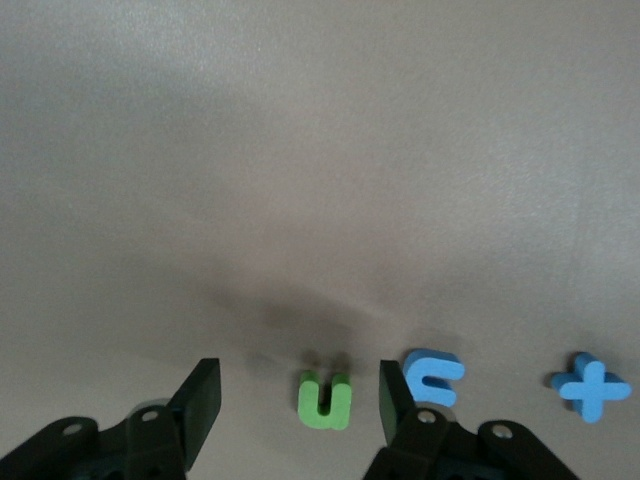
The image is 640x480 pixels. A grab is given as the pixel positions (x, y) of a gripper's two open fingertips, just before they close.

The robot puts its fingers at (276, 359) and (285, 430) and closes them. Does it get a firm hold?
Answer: No

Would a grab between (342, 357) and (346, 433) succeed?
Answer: Yes

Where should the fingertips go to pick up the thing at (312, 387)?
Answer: [[274, 394], [375, 398]]

